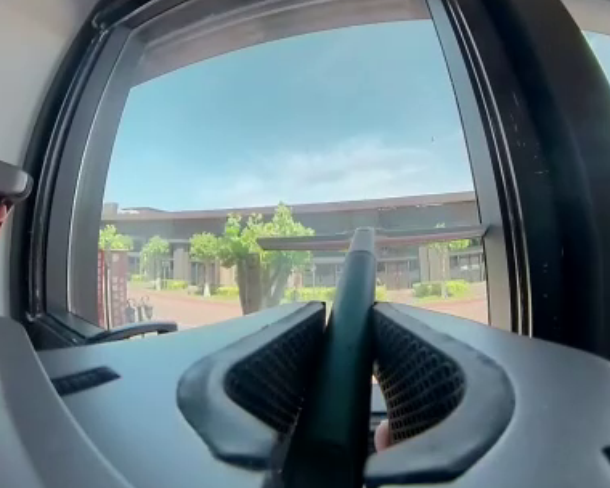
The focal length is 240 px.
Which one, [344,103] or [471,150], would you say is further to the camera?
[344,103]

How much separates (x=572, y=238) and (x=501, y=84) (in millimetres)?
153

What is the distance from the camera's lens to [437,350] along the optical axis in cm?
6.6

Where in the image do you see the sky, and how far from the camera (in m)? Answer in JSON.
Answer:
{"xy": [305, 122], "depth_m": 0.324}

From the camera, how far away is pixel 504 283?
18.1 cm

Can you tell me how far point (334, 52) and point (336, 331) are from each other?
1.302 ft

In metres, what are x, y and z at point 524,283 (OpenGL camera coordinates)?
(0.172, -0.042, -0.152)

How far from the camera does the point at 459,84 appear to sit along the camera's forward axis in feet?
0.679

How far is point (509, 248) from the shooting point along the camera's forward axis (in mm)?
169

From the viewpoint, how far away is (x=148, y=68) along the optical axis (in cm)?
46.1

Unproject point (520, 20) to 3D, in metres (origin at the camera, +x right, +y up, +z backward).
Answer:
(0.204, 0.206, -0.110)

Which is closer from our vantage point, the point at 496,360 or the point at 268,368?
the point at 496,360

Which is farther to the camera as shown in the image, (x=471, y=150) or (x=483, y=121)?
(x=471, y=150)

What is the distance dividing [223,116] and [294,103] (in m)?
0.132

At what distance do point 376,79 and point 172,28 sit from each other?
23.18 inches

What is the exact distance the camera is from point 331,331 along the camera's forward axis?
0.109m

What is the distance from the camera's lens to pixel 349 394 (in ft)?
0.287

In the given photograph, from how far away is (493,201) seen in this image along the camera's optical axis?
186mm
